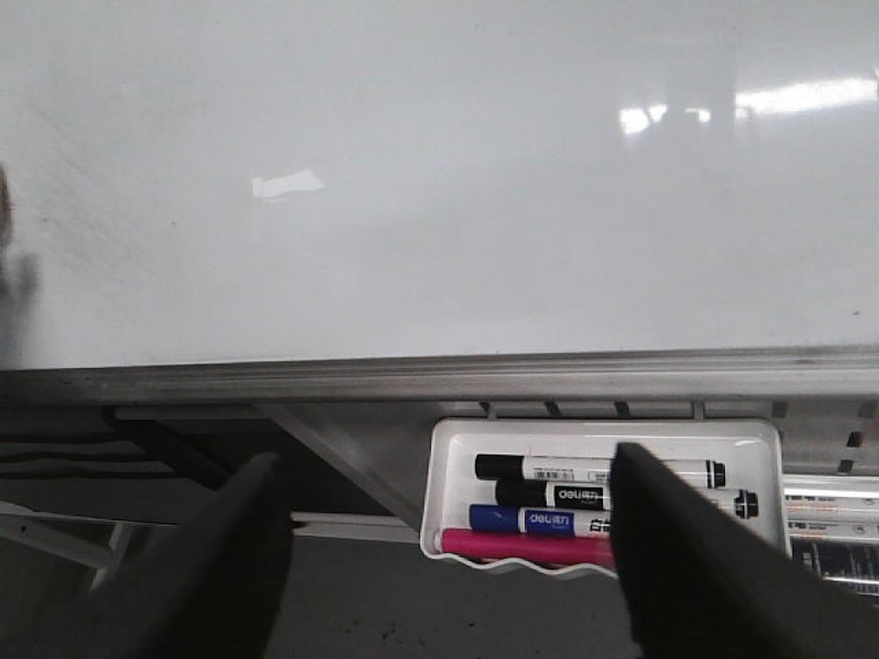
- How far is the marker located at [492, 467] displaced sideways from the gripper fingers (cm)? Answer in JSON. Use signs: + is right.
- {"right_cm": 3.3}
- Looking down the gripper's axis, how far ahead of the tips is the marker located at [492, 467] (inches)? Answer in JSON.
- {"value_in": 10.3}
